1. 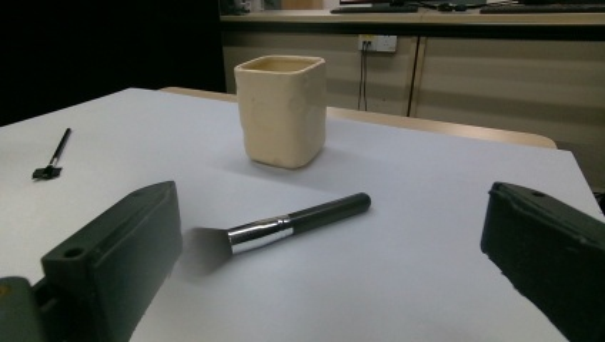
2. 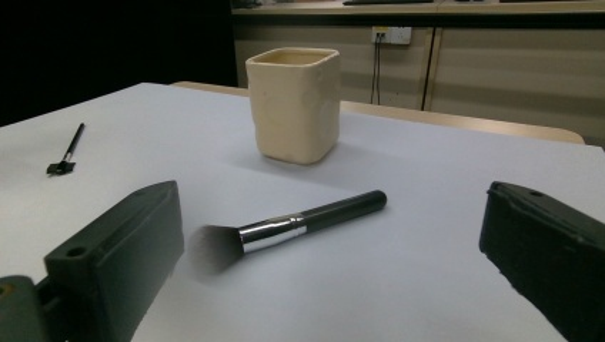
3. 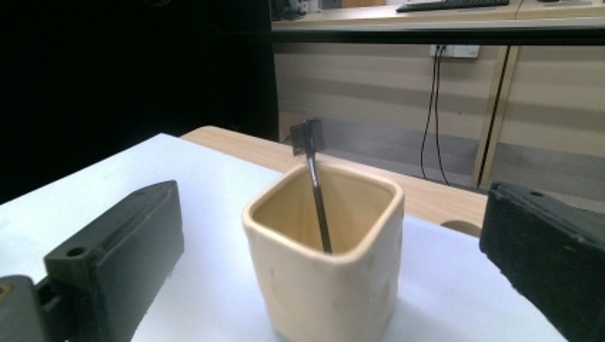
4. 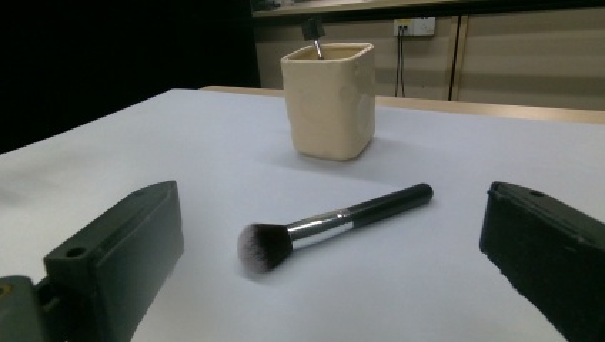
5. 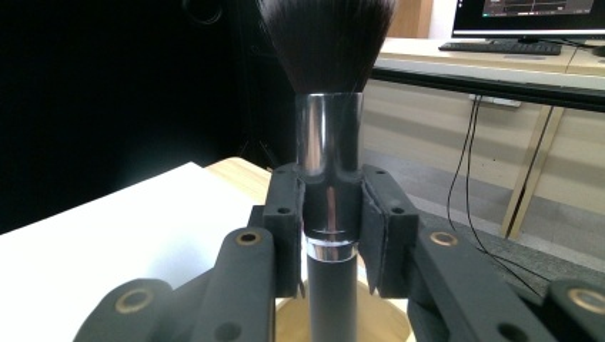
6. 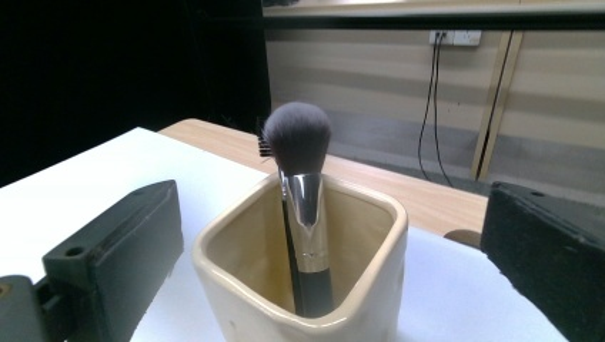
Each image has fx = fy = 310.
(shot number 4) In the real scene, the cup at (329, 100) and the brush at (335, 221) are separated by 124mm, point to point.
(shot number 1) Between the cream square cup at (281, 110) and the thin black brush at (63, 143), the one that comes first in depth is the cream square cup.
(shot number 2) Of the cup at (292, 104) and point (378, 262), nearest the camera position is point (378, 262).
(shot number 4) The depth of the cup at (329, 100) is 299mm.
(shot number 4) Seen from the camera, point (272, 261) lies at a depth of 218mm.
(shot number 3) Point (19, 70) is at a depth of 921mm.
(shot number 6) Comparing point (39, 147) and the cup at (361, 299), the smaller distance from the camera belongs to the cup at (361, 299).
